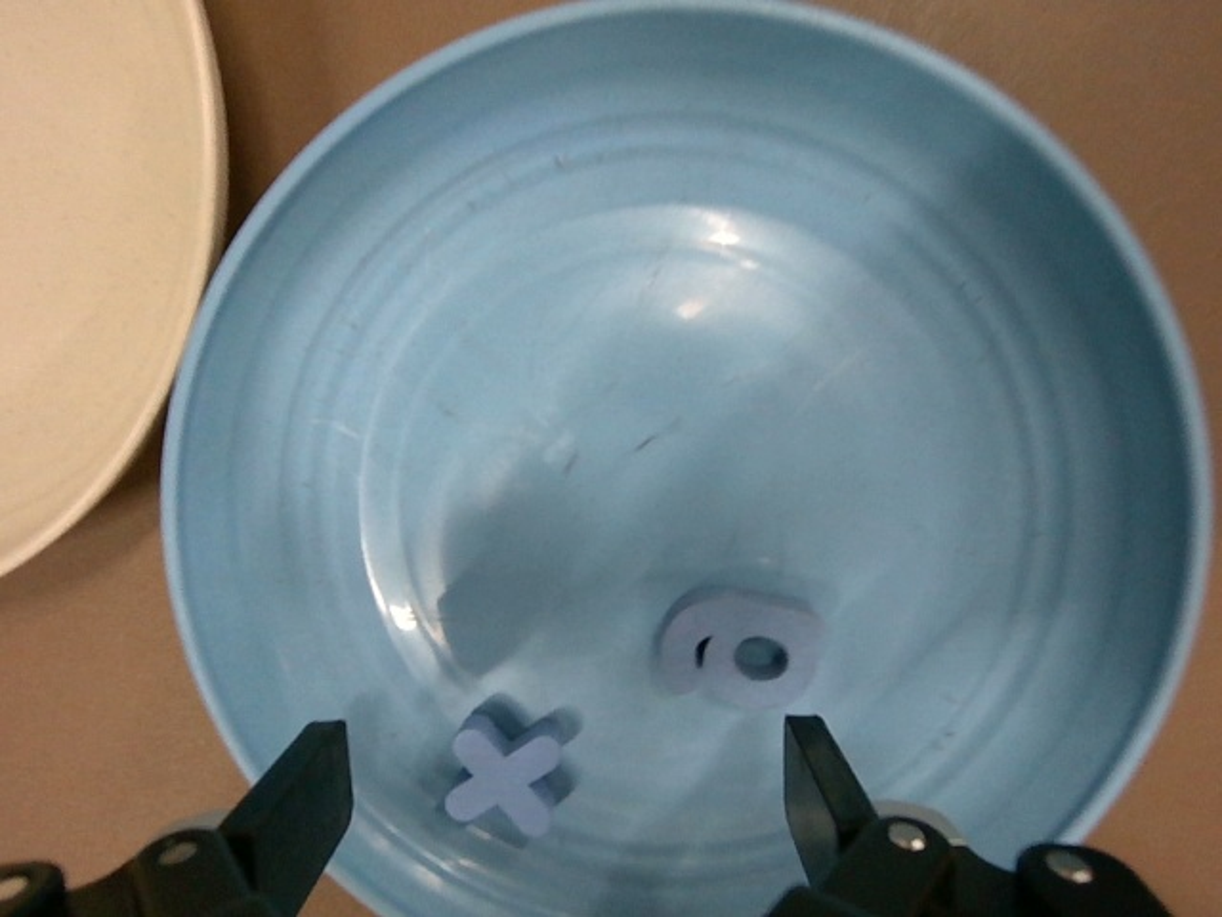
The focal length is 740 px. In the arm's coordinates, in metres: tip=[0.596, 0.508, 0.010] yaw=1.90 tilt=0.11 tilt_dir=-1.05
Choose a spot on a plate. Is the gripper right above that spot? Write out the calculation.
Plate: at (652, 306)
Where the gripper would land: (572, 713)
Error right in the image ≈ 0.020 m
Error up in the image ≈ 0.093 m
Image right, in the arm's axes = (cos(yaw), sin(yaw)) = (cos(1.90), sin(1.90)) = (-0.323, 0.946)
Image up, in the arm's axes = (-sin(yaw), cos(yaw)) = (-0.946, -0.323)
Move = error right × image right + error up × image up = 0.020 × (-0.323, 0.946) + 0.093 × (-0.946, -0.323) = (-0.094, -0.011) m
Goal = tip + move = (0.596, 0.508) + (-0.094, -0.011) = (0.502, 0.497) m
Distance to move = √((-0.094)² + (-0.011)²) = 0.095 m
Lined up (within 0.02 m)? 0.095 ≥ 0.02, so no
